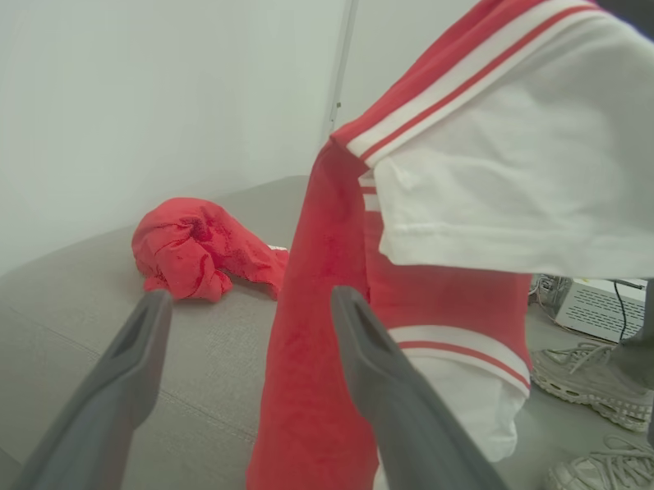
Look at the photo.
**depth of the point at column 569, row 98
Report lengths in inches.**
It's 6.6 inches away.

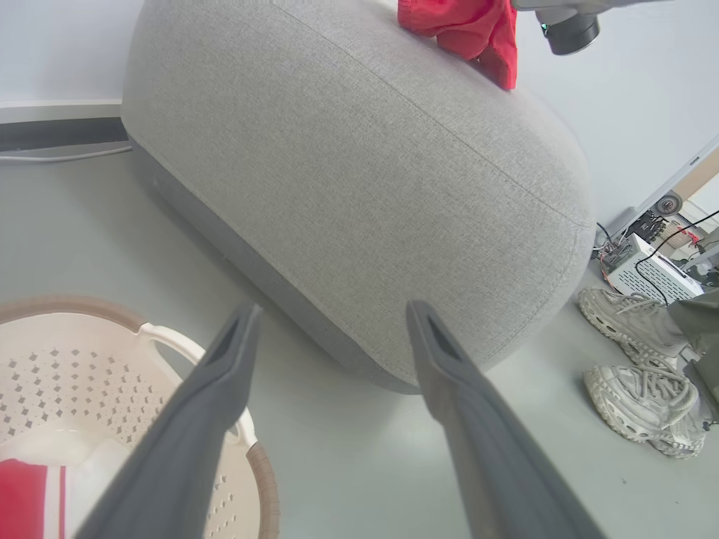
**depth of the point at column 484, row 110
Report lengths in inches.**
It's 13.2 inches away.

